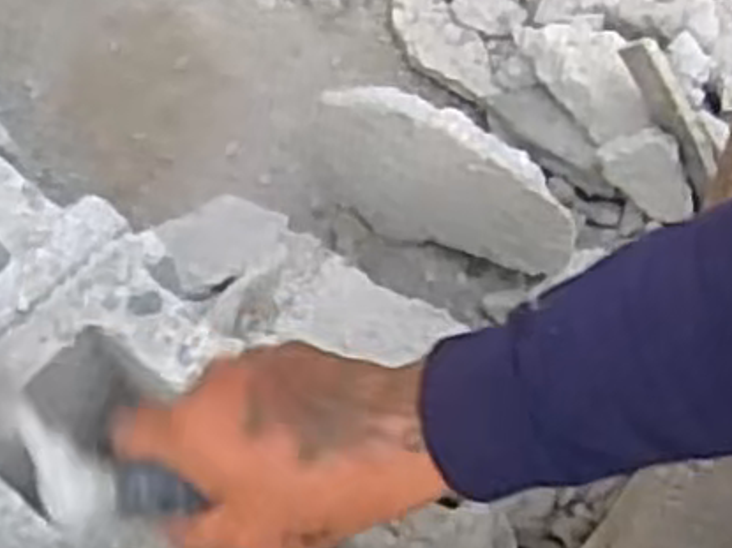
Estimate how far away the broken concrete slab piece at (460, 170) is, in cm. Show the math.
Endpoints: (312, 136), (577, 231)
Physical size ≈ 18.1 cm
Size in pixels = √((577 − 312)² + (231 − 136)²) = 282 px
Focal length ≈ 1200 px
Depth = focal length × physical size / size in pixels = 1200 × 18.1 / 282 = 77.0 cm
